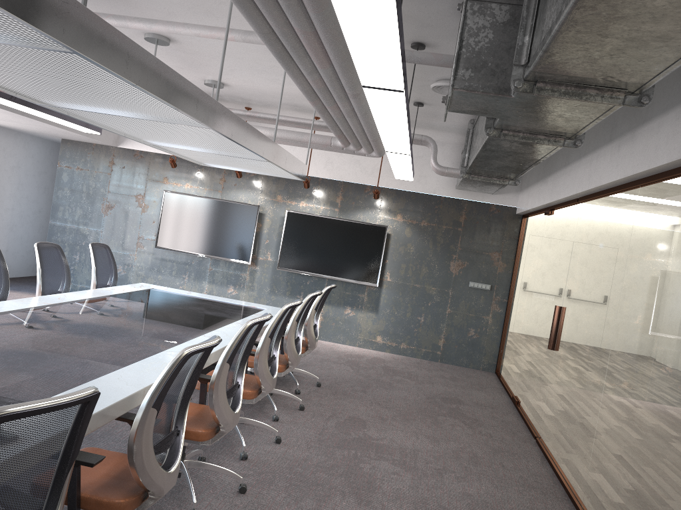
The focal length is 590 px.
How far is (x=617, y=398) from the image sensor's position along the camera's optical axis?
13.0 feet

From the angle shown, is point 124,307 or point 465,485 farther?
point 124,307

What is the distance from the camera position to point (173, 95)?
340cm

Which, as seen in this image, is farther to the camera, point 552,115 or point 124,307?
point 124,307

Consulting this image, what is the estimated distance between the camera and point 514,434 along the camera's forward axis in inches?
234

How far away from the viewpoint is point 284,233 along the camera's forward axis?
364 inches

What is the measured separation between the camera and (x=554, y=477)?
16.1 ft

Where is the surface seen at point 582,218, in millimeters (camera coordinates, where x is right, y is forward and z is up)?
(2297, 5603, 351)

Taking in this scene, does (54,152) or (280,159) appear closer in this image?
(280,159)

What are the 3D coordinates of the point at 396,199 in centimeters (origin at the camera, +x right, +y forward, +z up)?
(87, 914, 86)

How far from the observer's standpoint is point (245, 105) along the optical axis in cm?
868

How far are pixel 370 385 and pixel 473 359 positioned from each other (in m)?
2.63

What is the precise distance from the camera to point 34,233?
10.9 metres

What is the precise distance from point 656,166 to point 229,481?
3364 mm

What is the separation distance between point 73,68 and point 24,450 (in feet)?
6.40

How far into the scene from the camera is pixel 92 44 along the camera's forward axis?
2552 mm

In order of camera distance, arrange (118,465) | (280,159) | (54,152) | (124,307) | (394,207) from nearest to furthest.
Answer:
(118,465)
(124,307)
(280,159)
(394,207)
(54,152)

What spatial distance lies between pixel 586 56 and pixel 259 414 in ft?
13.1

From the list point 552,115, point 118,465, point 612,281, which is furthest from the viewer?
point 612,281

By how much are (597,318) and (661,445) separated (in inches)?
61.7

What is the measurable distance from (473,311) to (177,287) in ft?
15.6

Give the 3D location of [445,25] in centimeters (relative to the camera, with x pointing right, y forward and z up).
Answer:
(77, 432, 168)

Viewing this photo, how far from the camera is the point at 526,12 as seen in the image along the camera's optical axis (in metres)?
3.09
